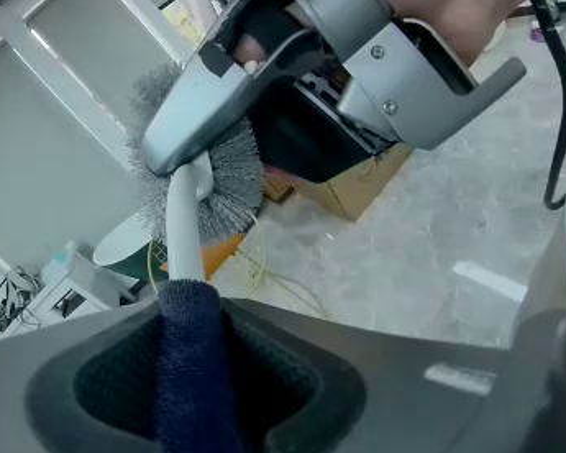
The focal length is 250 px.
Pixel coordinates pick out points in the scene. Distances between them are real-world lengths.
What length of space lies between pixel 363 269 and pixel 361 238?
186 millimetres

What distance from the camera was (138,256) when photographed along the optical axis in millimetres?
1320

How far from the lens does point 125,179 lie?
1.761 m

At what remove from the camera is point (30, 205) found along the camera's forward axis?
132.2 cm

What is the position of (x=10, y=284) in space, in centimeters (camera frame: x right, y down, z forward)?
(-197.9, 58.4, 115.9)

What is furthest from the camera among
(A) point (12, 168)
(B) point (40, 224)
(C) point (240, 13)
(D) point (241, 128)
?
(B) point (40, 224)

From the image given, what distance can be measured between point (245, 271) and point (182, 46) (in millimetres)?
1956

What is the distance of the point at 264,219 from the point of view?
6.157 feet

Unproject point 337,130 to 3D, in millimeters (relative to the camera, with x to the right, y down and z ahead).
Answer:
(34, -54, 143)

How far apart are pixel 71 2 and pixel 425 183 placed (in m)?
2.928

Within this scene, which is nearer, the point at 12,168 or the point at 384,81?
the point at 384,81

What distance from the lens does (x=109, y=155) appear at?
1.611 metres

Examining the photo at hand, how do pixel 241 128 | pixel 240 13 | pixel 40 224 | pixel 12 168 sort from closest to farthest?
pixel 240 13 < pixel 241 128 < pixel 12 168 < pixel 40 224

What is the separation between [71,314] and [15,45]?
2237 millimetres

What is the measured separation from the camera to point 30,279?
1.271 metres

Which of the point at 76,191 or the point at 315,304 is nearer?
the point at 315,304

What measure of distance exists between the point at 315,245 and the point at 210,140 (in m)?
1.422

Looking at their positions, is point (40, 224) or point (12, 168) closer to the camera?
point (12, 168)

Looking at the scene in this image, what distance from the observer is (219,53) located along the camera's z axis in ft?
0.307

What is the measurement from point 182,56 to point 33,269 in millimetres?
2400

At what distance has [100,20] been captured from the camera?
3.955ft

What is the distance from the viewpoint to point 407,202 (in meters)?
1.390

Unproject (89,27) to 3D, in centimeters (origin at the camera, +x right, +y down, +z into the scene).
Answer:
(-146.1, -162.5, 116.9)
